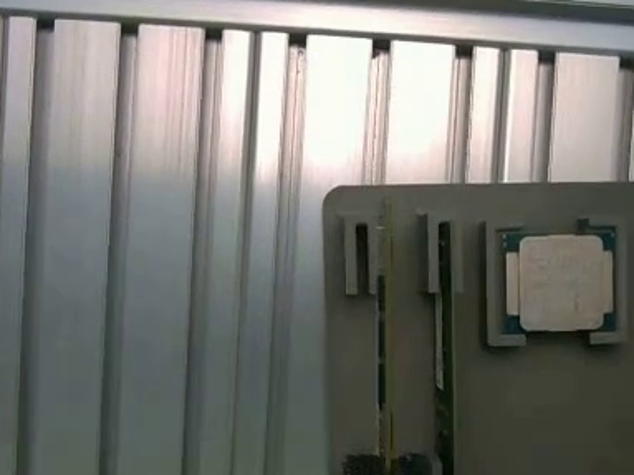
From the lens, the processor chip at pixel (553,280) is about 28.8 cm away.
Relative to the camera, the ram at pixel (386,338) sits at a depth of 30.0 cm.
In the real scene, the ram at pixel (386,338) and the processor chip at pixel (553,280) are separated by 8.0 cm, point to point.
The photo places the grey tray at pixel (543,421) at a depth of 29.9 cm.
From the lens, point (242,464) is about 30.7 cm away.
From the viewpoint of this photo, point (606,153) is 31.1 cm away.
